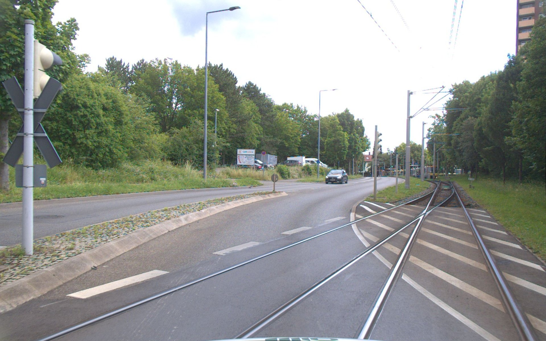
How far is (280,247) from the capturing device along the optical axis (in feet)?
28.3

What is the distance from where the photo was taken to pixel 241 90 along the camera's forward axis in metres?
76.0

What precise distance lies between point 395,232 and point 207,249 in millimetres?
5259

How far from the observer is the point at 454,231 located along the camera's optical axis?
1187 centimetres

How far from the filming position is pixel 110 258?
7032 millimetres

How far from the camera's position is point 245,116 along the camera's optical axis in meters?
74.5

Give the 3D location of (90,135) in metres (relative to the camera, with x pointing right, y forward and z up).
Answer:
(-10.16, 24.88, 1.64)

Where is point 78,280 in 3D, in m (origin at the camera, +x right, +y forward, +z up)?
(-2.50, 5.77, -1.34)

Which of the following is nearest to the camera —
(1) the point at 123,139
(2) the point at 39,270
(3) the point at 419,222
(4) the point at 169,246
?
(2) the point at 39,270

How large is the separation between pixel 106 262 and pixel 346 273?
139 inches

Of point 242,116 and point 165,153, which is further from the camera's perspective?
point 242,116

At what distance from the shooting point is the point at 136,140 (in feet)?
104

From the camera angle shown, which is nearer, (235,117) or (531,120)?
(531,120)

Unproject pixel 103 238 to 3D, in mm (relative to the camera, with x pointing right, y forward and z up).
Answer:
(-2965, 7802, -1152)

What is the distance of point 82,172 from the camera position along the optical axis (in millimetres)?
24782

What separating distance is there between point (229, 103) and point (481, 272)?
64814 mm

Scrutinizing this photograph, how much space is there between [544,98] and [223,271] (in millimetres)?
20822

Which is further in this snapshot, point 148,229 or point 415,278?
point 148,229

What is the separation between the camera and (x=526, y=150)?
78.1 ft

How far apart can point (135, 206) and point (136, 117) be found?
56.1 ft

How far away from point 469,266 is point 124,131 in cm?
2435

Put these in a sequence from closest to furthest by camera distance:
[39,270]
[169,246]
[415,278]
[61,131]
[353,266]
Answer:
[39,270]
[415,278]
[353,266]
[169,246]
[61,131]

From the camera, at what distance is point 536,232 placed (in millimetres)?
10799
